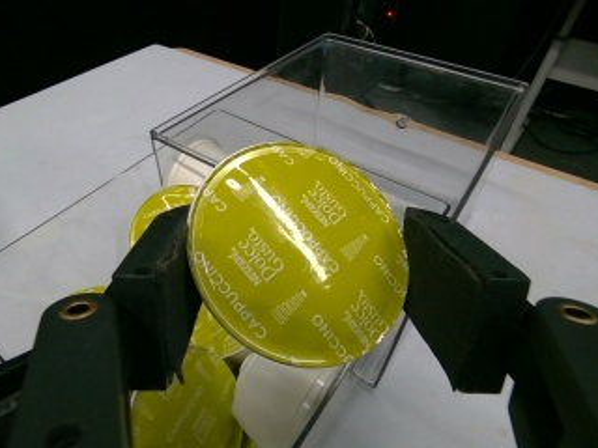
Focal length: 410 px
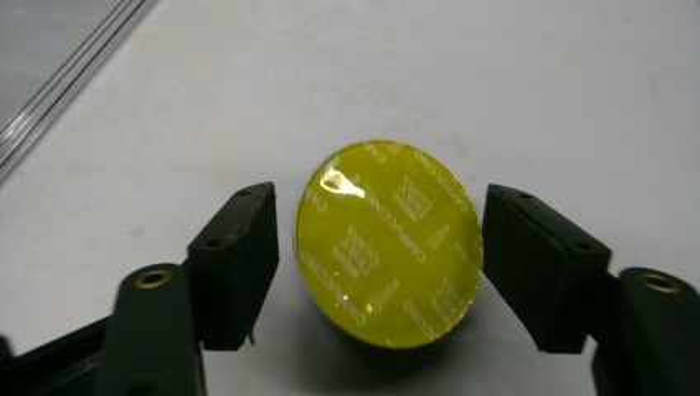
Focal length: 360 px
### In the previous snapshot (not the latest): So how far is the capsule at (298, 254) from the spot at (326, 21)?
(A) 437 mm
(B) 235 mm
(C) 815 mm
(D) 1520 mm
D

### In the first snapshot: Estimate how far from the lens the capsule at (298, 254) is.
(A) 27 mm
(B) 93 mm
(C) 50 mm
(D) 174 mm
B

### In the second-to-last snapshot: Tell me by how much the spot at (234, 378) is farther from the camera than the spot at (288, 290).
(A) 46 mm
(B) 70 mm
B

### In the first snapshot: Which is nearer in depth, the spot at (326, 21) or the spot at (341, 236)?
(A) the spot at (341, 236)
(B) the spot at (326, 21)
A

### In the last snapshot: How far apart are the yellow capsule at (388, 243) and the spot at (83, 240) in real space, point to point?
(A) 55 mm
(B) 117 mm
B

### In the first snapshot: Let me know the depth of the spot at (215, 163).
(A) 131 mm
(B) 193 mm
B

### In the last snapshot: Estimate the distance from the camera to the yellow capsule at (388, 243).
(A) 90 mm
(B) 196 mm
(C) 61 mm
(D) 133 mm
A

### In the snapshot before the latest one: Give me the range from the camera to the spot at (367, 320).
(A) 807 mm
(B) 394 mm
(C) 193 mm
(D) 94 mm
D

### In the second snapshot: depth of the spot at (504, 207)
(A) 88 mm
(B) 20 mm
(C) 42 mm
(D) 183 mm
A

